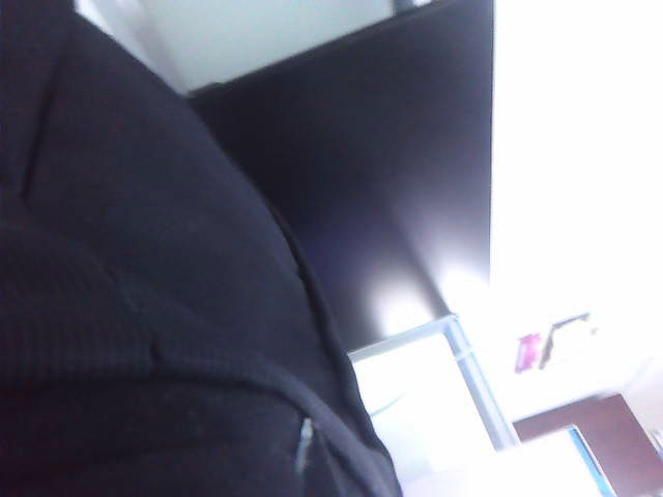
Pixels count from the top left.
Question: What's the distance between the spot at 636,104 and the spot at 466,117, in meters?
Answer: 0.445 meters

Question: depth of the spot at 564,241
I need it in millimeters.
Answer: 1048 millimeters

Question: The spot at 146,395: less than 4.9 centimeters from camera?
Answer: No

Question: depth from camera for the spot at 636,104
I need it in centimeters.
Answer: 75.9 centimeters

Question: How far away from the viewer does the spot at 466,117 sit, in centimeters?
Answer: 49.4 centimeters

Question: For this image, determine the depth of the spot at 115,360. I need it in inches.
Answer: 3.4 inches

